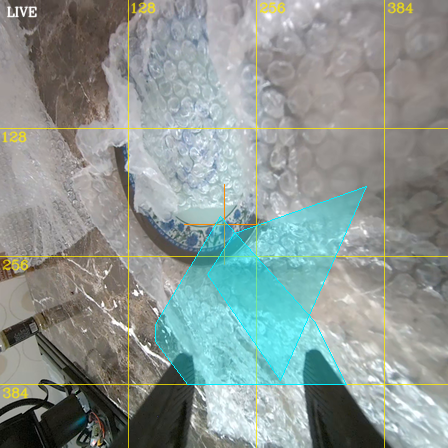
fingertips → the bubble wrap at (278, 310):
0.07 m
